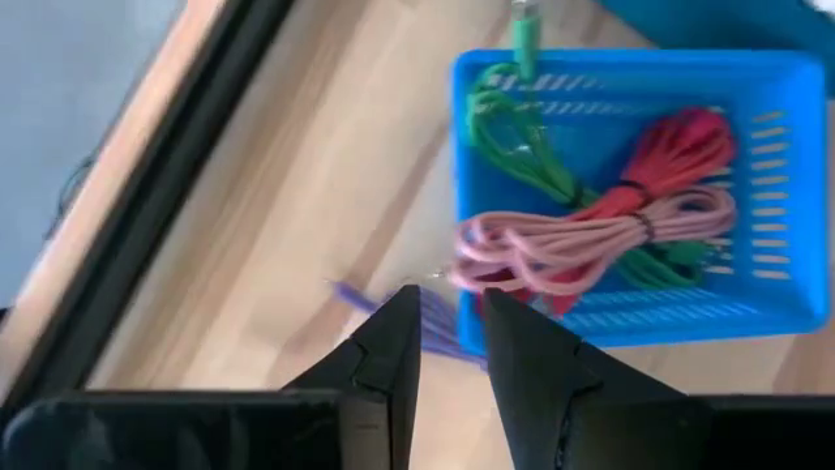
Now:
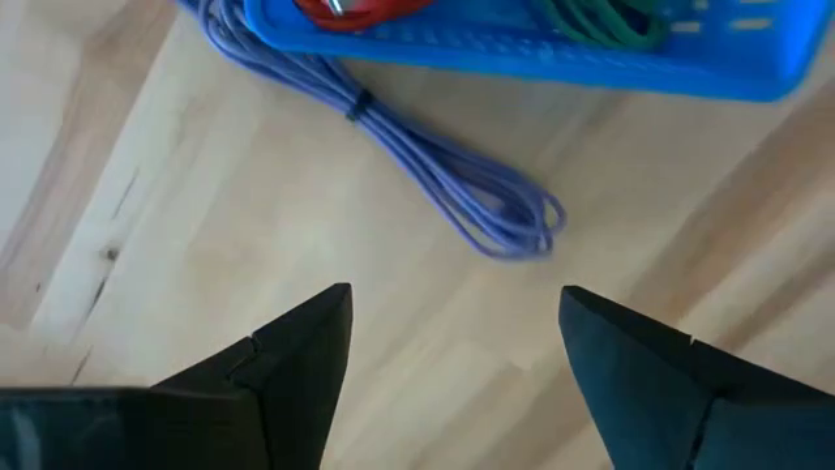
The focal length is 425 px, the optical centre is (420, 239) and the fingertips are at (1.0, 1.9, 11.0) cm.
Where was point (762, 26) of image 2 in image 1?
[780, 277]
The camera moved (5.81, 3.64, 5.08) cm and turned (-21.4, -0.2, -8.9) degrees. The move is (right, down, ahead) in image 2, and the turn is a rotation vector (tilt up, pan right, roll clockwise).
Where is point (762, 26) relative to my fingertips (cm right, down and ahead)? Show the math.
Same point in image 1: (780, 277)
Lens distortion: small
With the camera's turn undone = (780, 277) rotated by (21.4, 0.2, 8.9) degrees = (789, 173)
Shift in y = 173 − 26 = 147 px
Pixels from centre = 173 − 239 = -66 px
Depth = (focal length × move down − pixels from centre × move ahead) / shift = (425 × 3.64 − (-66) × 5.08) / 147 = (1547 − (-335.28)) / 147 = 1882.28 / 147 = 12.8 cm
Right of the camera = (x − centre x) × depth / focal length = (762 − 420) × 12.8 / 425 = 10.3 cm
Down from the camera = (y − centre y) × depth / focal length = (26 − 239) × 12.8 / 425 = -6.4 cm
From the fingertips = (right, down, depth) − fingertips = (10.3, -6.4, 12.8) − (1.0, 1.9, 11.0) = (9.3, -8.3, 1.8) cm
Would closing now pinch that exact spot? no
